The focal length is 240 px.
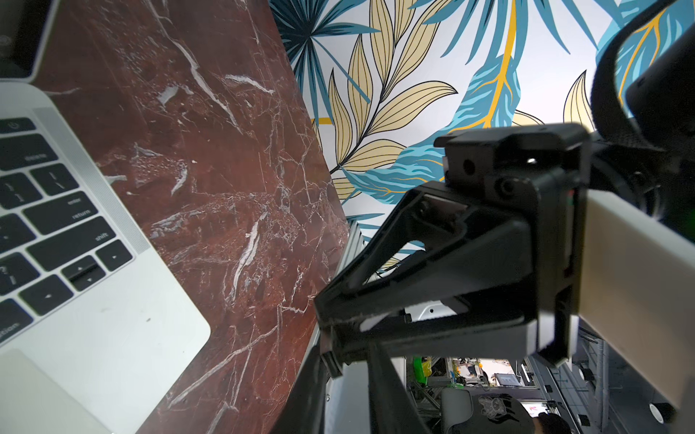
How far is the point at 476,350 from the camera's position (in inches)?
3.77

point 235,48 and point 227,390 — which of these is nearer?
point 227,390

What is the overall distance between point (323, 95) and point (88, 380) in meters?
0.618

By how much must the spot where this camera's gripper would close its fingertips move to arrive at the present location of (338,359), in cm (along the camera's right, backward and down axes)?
(-0.3, 0.0, 0.2)

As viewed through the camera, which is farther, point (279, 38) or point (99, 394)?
point (279, 38)

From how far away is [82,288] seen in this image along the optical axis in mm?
157

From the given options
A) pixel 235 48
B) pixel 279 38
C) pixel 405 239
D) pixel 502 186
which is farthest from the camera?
pixel 279 38

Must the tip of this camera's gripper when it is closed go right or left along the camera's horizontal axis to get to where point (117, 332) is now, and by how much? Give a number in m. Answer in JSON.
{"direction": "left", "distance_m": 0.160}

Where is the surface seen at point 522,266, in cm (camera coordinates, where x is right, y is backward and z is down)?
(6.1, -8.5, 1.7)

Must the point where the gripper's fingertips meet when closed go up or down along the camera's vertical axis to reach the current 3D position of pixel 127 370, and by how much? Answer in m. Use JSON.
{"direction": "down", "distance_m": 0.051}

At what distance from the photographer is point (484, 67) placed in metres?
0.527

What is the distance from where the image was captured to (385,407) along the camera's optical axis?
0.211ft

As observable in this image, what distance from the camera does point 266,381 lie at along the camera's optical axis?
0.297m

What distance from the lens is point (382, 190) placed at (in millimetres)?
698

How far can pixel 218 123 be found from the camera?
31.0cm

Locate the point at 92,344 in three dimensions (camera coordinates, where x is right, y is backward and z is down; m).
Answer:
(-0.164, -0.156, 0.078)

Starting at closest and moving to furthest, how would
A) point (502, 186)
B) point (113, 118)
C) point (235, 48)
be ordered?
1. point (502, 186)
2. point (113, 118)
3. point (235, 48)

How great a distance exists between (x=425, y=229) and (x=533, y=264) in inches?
1.77

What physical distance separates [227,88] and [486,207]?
0.368m

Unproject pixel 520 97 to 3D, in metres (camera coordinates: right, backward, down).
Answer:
(0.382, -0.536, -0.244)

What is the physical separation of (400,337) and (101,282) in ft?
0.664

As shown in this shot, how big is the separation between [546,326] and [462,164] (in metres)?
0.070

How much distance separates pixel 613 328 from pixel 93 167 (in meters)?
0.300

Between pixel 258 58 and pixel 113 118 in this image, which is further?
pixel 258 58

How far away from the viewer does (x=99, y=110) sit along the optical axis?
0.193 m

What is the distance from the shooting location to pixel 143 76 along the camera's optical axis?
23.2 centimetres

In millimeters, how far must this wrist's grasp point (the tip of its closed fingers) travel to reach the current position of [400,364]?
753
